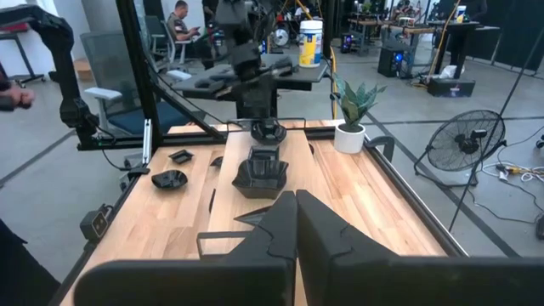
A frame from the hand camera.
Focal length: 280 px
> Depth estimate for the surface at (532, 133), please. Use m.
2.986m
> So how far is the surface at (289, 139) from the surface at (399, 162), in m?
2.104m
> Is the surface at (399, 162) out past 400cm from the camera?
no
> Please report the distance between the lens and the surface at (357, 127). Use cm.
90.9cm
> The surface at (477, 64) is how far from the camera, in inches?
216.3in
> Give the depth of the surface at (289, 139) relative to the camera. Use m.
0.669m
